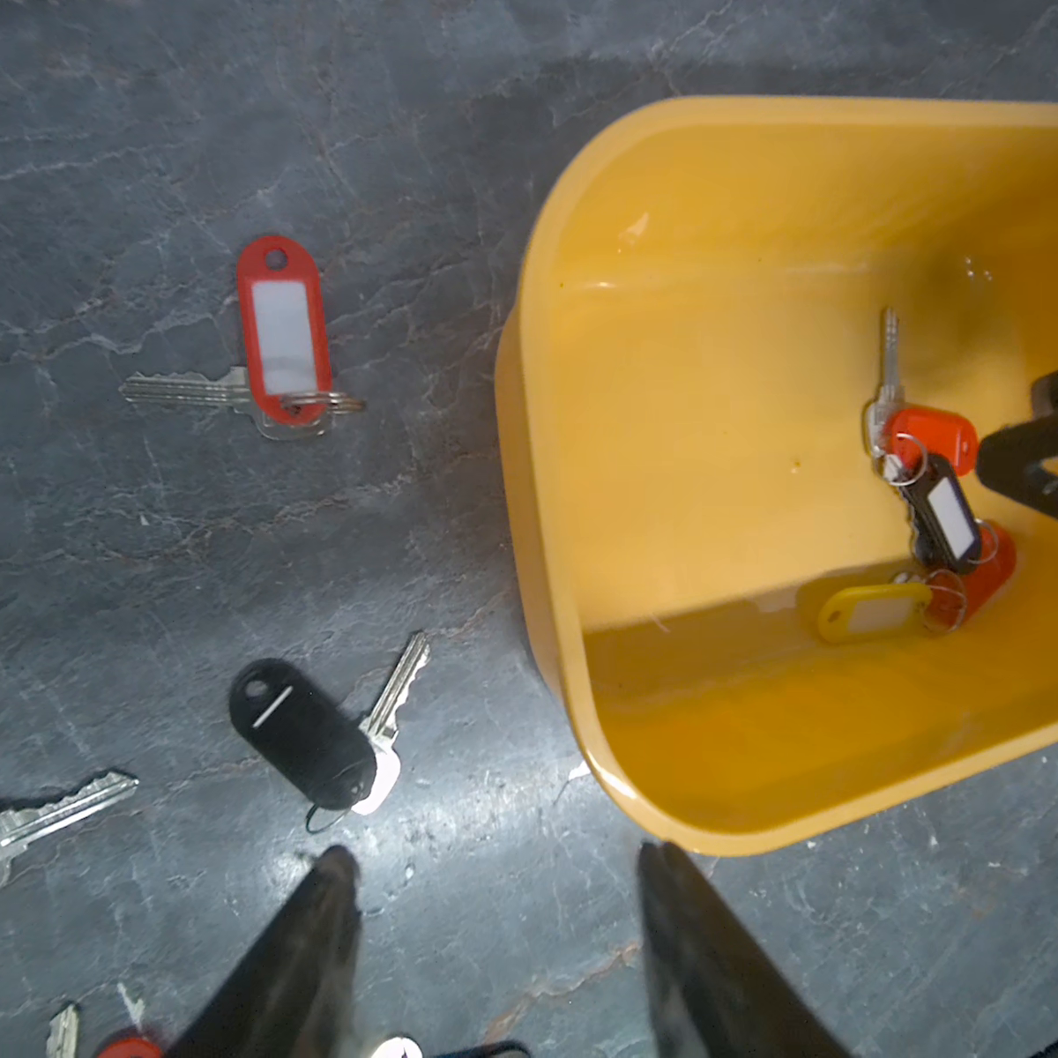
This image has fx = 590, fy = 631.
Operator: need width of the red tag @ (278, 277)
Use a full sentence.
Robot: Width-wise, the red tag @ (278, 277) comes in at 0.022m.
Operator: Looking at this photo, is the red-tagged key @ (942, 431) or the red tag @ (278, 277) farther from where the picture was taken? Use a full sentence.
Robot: Depth comparison of the red-tagged key @ (942, 431) and the red tag @ (278, 277): the farther is the red-tagged key.
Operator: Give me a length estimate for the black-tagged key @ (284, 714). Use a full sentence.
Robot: The span of the black-tagged key @ (284, 714) along its longest direction is 0.050m.
